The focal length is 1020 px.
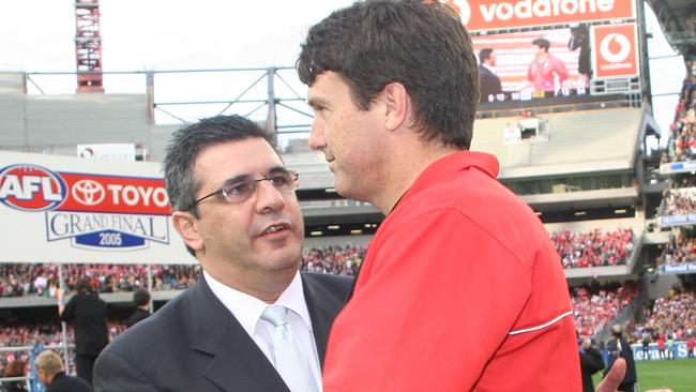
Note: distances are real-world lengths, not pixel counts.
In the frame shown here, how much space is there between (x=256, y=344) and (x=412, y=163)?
118 cm

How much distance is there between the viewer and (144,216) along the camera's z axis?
14.0 meters

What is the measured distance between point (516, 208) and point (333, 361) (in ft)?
1.36

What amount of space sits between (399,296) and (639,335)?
40.4 metres

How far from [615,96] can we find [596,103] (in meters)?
1.10

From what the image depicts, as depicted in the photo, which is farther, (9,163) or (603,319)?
(603,319)

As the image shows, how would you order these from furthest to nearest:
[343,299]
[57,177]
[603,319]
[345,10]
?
[603,319], [57,177], [343,299], [345,10]

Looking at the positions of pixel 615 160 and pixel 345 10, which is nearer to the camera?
pixel 345 10

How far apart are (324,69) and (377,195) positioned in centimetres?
26

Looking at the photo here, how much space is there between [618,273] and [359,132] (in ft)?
158

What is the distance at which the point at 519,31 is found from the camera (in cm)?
5553

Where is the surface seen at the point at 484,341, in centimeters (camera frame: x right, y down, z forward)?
(21, 22, 157)

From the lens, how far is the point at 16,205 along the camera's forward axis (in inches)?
504

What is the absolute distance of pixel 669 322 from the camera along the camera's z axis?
40.7 meters

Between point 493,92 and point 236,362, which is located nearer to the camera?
point 236,362

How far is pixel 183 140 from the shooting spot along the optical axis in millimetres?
3316

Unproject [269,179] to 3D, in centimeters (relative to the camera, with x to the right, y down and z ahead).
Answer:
(-24, -5, 317)

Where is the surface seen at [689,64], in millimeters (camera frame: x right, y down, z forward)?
(20513, -7890, 61375)

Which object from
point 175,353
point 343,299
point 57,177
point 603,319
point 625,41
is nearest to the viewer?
point 175,353

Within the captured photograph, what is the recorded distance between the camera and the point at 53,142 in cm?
5409

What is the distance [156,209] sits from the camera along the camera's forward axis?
14164 millimetres

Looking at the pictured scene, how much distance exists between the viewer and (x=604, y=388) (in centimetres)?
239

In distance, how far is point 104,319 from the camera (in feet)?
31.9
